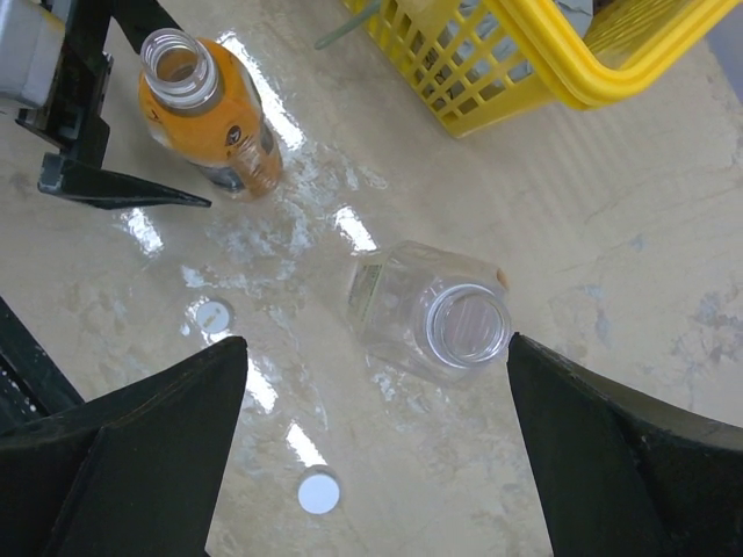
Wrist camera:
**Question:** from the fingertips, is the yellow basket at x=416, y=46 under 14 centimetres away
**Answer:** no

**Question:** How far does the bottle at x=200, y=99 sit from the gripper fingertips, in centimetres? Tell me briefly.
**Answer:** Roughly 15.0 centimetres.

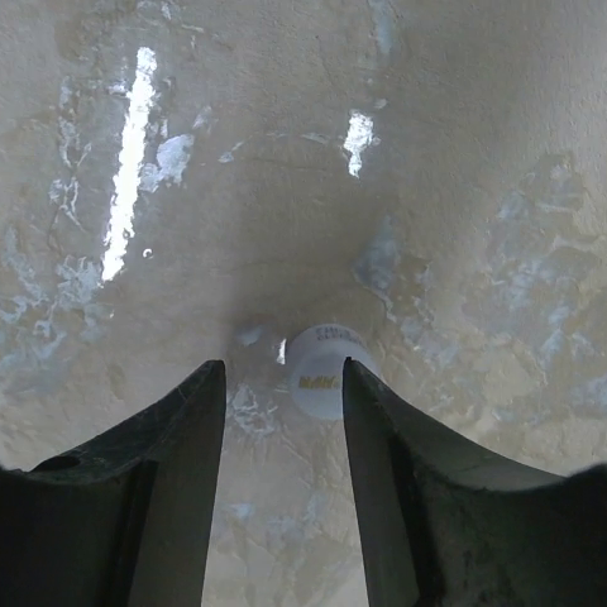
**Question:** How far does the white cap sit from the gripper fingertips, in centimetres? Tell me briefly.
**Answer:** Roughly 1.4 centimetres.

